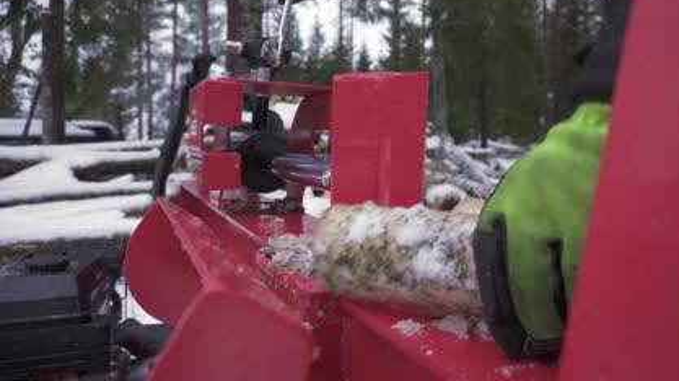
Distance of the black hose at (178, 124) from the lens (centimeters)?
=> 110.6 cm
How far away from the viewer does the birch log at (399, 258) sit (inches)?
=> 22.5 in
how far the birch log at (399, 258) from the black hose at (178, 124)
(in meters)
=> 0.640 m
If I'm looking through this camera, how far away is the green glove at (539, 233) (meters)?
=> 0.494 m
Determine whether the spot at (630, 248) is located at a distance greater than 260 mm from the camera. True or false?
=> true
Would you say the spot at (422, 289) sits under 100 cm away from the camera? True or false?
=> true
